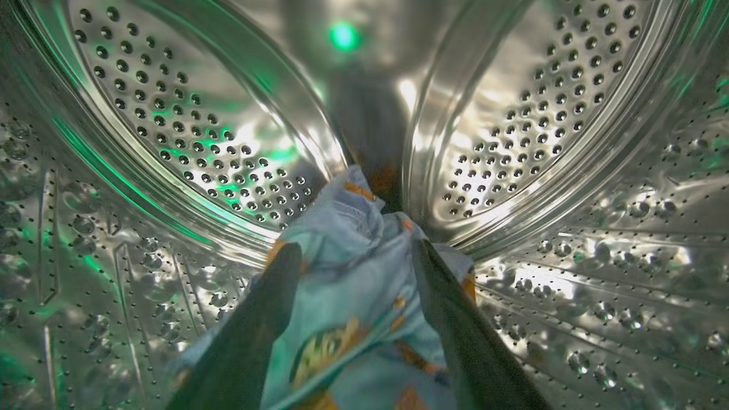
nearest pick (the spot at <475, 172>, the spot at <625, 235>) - The spot at <625, 235>
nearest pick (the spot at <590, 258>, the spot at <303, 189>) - The spot at <590, 258>
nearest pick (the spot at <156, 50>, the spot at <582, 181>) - The spot at <156, 50>
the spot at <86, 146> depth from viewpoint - 23.8 cm
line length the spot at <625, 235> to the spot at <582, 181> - 6.5 cm
